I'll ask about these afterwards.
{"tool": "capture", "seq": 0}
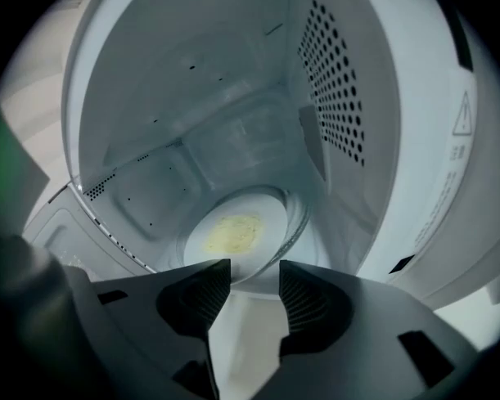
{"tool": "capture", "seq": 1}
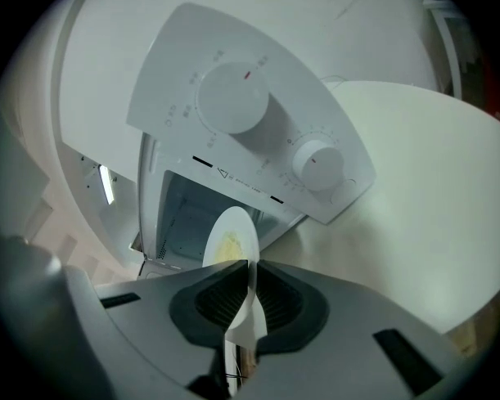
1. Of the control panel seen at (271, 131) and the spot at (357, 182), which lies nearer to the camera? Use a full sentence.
Checking the control panel seen at (271, 131) against the spot at (357, 182), the one with less depth is the control panel seen at (271, 131).
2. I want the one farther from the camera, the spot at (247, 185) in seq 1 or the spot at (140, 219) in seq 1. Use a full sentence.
In terms of distance to the camera, between the spot at (247, 185) in seq 1 and the spot at (140, 219) in seq 1 the larger belongs to the spot at (140, 219) in seq 1.
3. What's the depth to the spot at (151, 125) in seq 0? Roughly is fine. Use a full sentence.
Looking through the camera, the spot at (151, 125) in seq 0 is about 15 cm away.
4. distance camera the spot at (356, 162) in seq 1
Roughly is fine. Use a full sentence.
The distance from the camera to the spot at (356, 162) in seq 1 is 9 cm.
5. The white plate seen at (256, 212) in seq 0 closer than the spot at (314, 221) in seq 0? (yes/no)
No.
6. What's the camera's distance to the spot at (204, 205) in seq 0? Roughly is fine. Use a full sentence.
Looking through the camera, the spot at (204, 205) in seq 0 is about 30 cm away.
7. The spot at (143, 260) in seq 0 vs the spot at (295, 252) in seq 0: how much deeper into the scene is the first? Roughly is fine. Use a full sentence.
The distance from the camera to the spot at (143, 260) in seq 0 minus the distance to the spot at (295, 252) in seq 0 comes out to 5 cm.
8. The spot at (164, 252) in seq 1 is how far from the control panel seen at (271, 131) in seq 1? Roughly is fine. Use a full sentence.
The real-world distance between the control panel seen at (271, 131) in seq 1 and the spot at (164, 252) in seq 1 is approximately 38 cm.
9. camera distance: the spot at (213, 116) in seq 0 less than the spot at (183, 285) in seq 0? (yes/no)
No.
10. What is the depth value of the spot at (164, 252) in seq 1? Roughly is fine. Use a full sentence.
The depth of the spot at (164, 252) in seq 1 is 28 cm.
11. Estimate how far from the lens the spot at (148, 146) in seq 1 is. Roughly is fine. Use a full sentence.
The estimated depth of the spot at (148, 146) in seq 1 from the camera is 10 cm.
